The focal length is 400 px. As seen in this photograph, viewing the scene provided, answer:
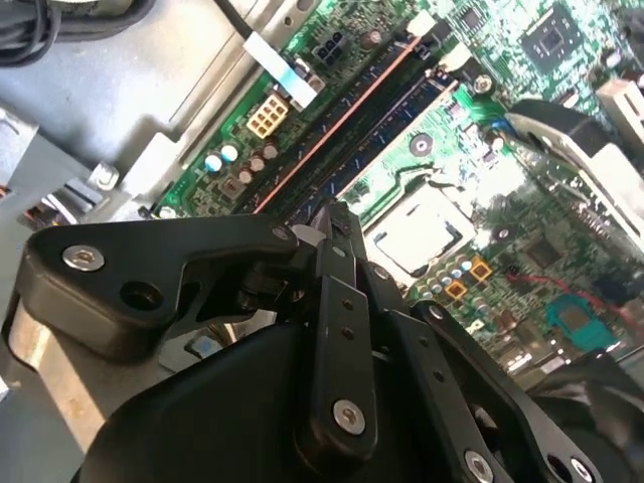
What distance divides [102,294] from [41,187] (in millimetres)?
150

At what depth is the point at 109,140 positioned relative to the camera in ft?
0.697

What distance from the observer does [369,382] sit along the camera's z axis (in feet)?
0.235

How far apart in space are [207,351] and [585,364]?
23.0 cm

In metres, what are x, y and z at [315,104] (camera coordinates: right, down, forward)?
(-0.003, -0.064, 0.187)

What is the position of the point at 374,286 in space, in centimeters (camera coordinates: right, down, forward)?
(1.6, 1.3, 11.5)

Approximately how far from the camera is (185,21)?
18.7cm

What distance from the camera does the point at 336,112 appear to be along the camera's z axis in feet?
0.579

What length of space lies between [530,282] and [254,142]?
0.617 feet

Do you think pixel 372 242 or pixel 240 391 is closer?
pixel 240 391

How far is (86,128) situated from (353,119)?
142mm

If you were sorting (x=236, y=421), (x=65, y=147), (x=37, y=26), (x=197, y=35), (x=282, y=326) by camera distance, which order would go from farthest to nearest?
(x=65, y=147)
(x=197, y=35)
(x=37, y=26)
(x=282, y=326)
(x=236, y=421)

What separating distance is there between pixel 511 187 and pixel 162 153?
187 mm

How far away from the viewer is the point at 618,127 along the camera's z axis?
194 mm

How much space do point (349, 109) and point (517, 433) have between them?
127 mm

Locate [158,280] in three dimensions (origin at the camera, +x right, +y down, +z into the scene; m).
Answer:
(-0.030, 0.007, 0.073)

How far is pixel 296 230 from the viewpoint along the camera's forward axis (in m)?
0.128

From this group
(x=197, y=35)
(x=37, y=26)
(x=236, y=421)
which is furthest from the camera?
(x=197, y=35)

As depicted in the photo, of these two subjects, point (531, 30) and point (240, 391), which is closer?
point (240, 391)

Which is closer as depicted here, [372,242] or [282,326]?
[282,326]

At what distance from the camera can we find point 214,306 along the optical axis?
0.102 m

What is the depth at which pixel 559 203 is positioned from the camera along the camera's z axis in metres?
0.221

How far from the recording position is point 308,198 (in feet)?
0.665
